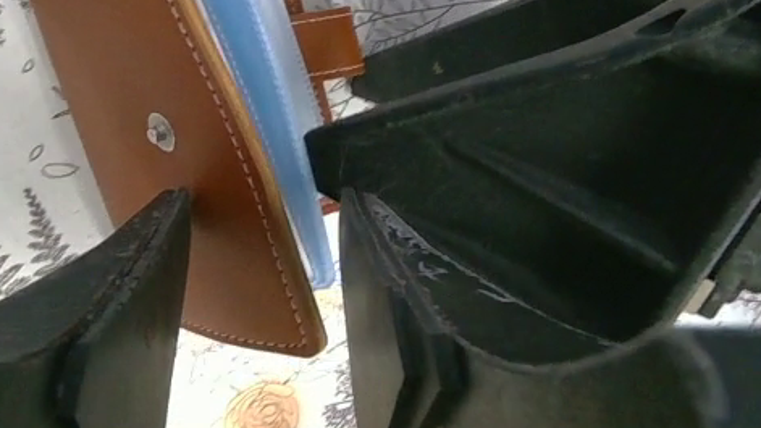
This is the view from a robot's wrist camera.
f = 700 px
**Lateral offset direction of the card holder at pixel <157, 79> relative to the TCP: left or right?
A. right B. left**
B

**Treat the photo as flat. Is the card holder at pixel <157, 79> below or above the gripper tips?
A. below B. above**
B

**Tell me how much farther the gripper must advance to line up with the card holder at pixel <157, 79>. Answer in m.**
0.019 m.

